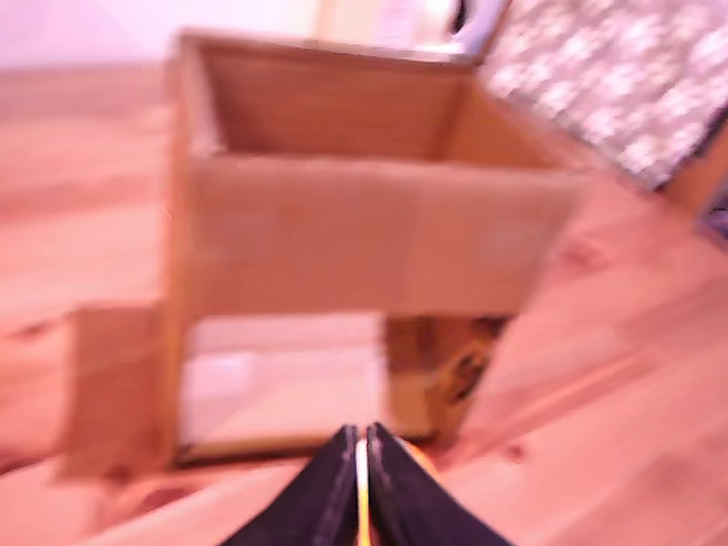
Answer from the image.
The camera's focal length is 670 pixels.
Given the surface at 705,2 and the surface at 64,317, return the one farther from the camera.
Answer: The surface at 705,2
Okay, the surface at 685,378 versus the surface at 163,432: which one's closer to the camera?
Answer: The surface at 163,432
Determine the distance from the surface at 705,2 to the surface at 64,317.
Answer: 63.4 cm
